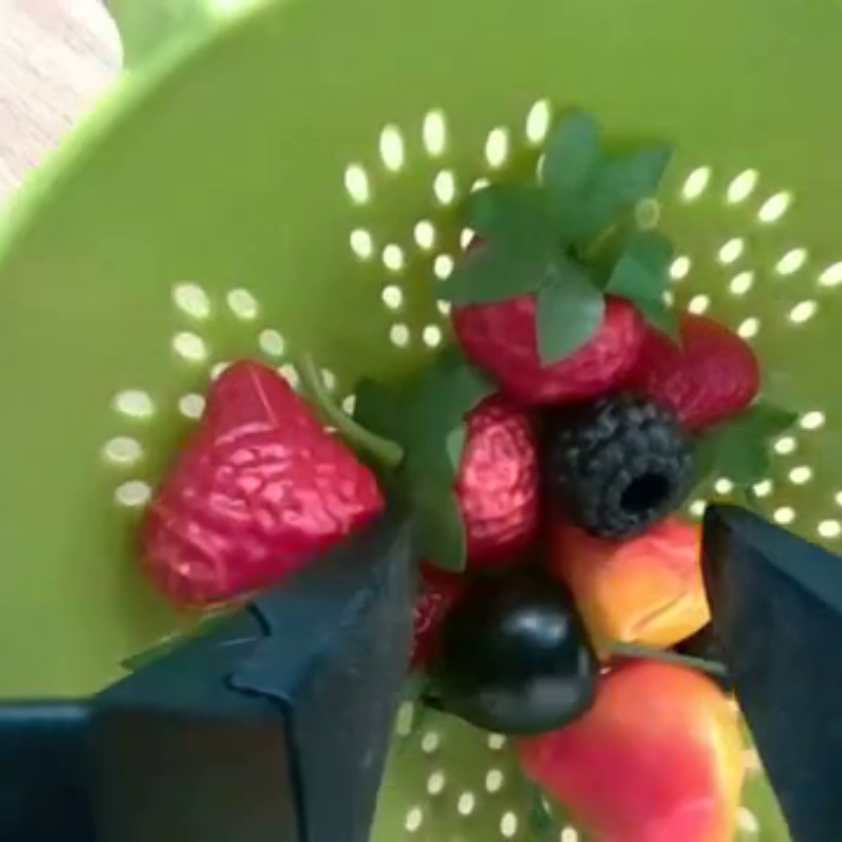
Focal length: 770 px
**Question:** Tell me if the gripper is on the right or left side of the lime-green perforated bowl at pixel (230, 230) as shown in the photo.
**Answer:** Right

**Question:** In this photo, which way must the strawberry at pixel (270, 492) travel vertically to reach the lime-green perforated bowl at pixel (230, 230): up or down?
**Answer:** Up

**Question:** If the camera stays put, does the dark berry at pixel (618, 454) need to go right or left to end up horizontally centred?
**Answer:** Left

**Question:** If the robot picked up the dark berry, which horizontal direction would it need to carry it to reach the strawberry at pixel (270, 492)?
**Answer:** Left

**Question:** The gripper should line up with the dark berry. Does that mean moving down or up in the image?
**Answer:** Up

